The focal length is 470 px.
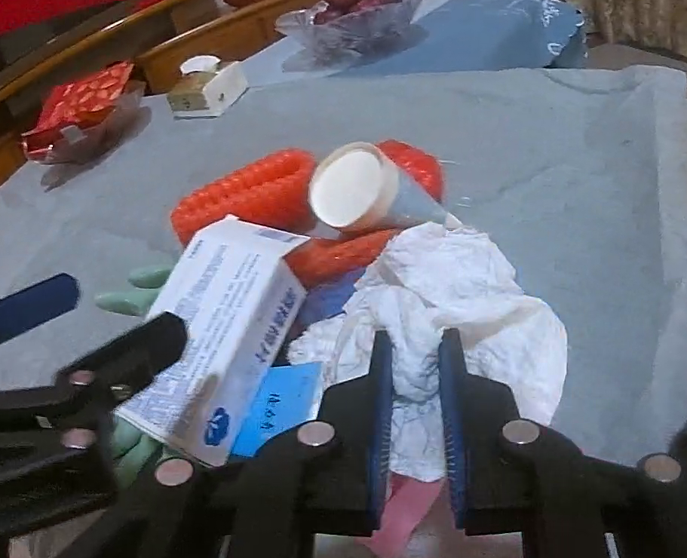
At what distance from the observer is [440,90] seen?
0.450 meters

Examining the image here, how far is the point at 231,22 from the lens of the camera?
4.058 feet

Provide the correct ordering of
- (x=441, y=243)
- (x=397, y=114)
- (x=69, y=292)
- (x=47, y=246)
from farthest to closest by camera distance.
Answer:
(x=47, y=246), (x=397, y=114), (x=69, y=292), (x=441, y=243)

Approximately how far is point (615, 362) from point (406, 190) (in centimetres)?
14.2

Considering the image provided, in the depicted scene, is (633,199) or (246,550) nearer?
(246,550)

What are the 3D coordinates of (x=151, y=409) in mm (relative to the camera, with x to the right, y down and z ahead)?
(-85, 58, 185)

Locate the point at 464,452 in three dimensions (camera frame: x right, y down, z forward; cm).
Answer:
(2.1, 3.2, 7.8)

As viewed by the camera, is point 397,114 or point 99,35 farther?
point 99,35

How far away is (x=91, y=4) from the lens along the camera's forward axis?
3.642ft

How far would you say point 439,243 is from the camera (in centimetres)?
14.5

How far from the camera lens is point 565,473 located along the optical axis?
6.5cm

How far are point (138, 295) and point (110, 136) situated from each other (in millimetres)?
570

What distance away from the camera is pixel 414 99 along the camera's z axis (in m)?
0.456

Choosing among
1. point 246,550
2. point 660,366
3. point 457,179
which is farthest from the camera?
point 457,179

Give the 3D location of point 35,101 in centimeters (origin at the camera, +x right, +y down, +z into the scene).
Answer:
(-96.2, -48.8, 110.2)

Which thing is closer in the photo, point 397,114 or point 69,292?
point 69,292

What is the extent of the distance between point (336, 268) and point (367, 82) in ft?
1.195

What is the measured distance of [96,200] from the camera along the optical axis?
0.557m

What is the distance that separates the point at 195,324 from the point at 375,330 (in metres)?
0.106

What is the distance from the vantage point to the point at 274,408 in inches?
8.01

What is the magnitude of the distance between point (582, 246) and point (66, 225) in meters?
0.583

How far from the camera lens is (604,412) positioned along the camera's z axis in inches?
6.94

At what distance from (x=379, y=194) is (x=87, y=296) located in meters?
0.305
